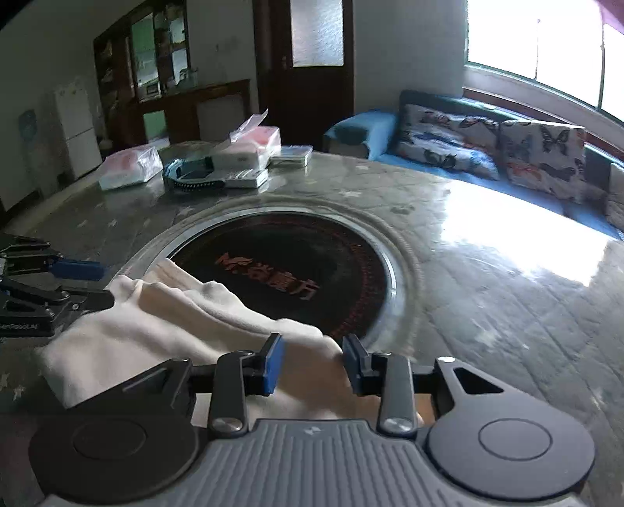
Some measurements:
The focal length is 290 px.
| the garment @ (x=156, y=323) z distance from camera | 174 mm |
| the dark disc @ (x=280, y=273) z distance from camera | 271 mm |
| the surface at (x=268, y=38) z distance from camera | 1870 mm |
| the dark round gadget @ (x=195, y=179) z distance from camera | 426 mm |
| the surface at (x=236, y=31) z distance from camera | 1816 mm |
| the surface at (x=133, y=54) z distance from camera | 2667 mm |
